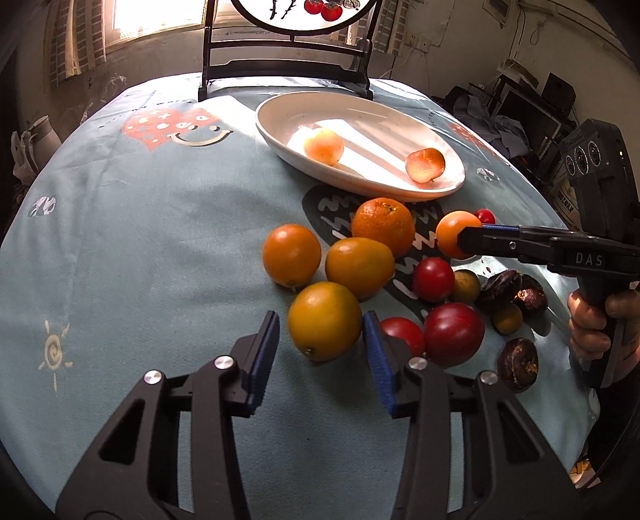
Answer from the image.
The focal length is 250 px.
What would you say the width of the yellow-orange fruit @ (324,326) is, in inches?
I'd put it at 1.5 inches.
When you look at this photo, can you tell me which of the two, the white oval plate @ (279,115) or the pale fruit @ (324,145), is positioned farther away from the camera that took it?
The white oval plate is farther.
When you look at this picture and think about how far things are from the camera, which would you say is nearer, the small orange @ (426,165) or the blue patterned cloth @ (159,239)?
Going with the blue patterned cloth.
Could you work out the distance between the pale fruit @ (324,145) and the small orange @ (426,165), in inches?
Around 4.1 inches, point to point.
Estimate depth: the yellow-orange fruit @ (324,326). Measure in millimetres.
The depth is 107 millimetres.
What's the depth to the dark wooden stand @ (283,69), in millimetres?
It's about 407 millimetres away.
